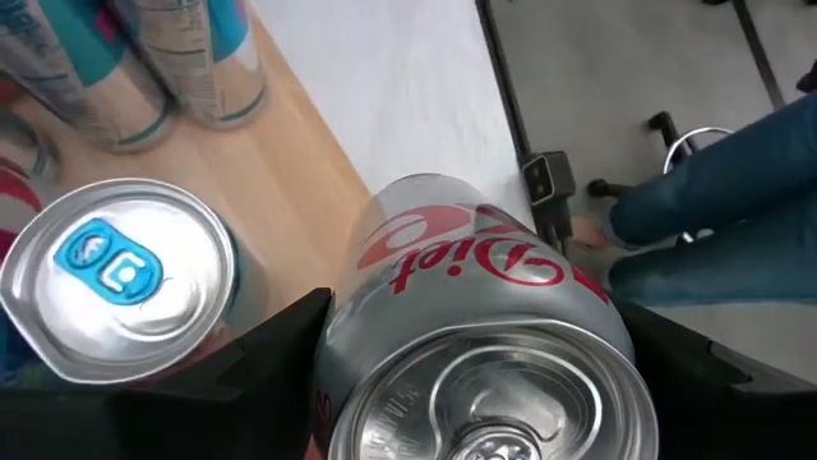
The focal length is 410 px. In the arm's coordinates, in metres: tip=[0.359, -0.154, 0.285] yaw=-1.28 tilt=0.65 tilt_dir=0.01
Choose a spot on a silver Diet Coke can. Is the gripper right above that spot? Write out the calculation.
Silver Diet Coke can: pixel (479, 334)
Where the gripper would land: (450, 306)
Gap right in the picture ≈ -0.009 m (measured in the arm's xy plane; from this camera angle, the point appears right of the landing spot)
Gap up in the picture ≈ -0.009 m
Picture right, in the arm's axes = (cos(yaw), sin(yaw)) = (cos(-1.28), sin(-1.28)) = (0.287, -0.958)
Picture up, in the arm's axes = (-sin(yaw), cos(yaw)) = (0.958, 0.287)
Move = gap right * picture right + gap up * picture up = -0.009 * (0.287, -0.958) + (-0.009) * (0.958, 0.287) = (-0.011, 0.006) m
Target = tip + move = (0.359, -0.154) + (-0.011, 0.006) = (0.348, -0.148) m
Distance to move = sqrt((-0.011)^2 + 0.006^2) = 0.013 m
Lined up (within 0.02 m)? 0.013 < 0.02, so yes
